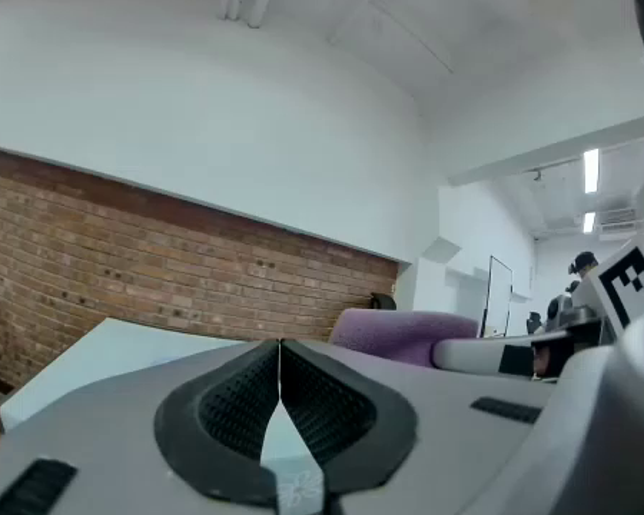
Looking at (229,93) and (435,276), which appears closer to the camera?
(229,93)

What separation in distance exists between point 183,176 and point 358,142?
1.152 m

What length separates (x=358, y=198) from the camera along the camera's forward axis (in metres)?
1.373

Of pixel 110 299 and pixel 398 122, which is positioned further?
pixel 398 122

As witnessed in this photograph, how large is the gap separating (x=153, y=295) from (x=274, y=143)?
40.13 inches

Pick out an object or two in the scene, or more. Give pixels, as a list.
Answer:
- cloth [389,329]

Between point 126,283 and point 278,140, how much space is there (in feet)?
3.603

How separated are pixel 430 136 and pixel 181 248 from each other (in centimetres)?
223.5

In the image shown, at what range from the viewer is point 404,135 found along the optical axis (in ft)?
5.557

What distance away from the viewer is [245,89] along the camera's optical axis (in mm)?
946

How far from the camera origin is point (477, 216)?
226.4 centimetres

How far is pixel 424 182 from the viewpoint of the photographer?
70.29 inches

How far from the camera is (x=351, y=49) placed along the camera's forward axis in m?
1.377

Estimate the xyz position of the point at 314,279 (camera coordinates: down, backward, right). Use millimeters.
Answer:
(139, -1354, -47)

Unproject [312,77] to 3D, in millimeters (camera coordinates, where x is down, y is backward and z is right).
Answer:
(-1224, -1195, -13)

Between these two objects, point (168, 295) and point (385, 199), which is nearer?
point (168, 295)

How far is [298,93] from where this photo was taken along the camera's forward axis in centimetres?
113.4

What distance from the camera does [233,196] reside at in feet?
3.106
